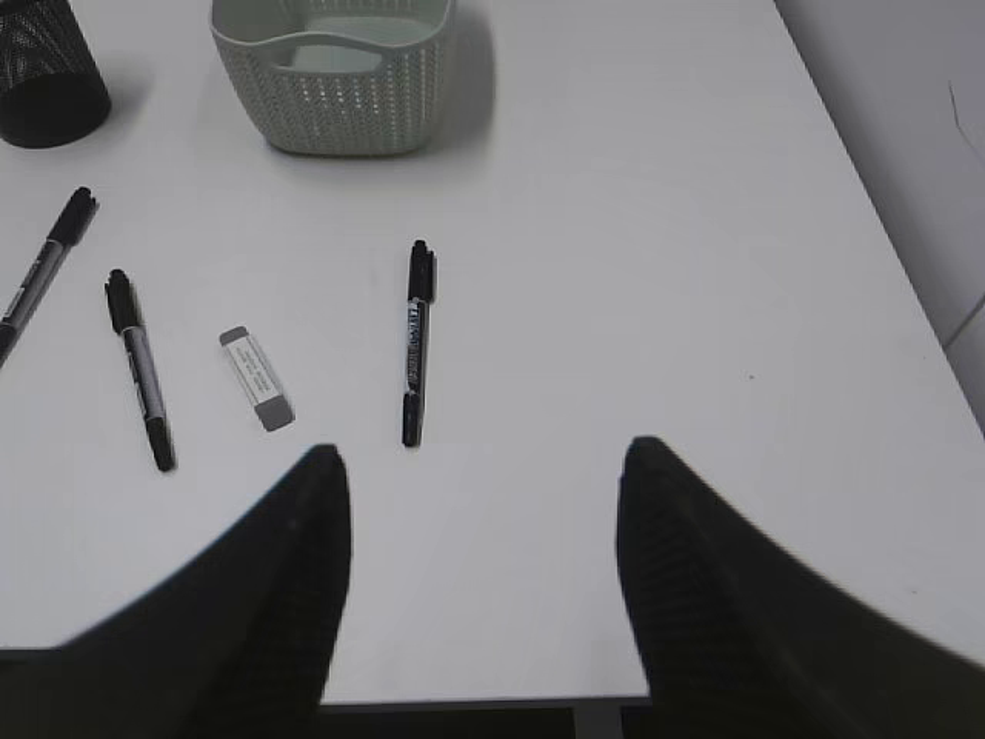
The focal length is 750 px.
required vertical end effector shift to the basket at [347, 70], wrist frame = 1.3 in up
depth of the basket = 18.2 in
left or right from the gripper to the eraser = left
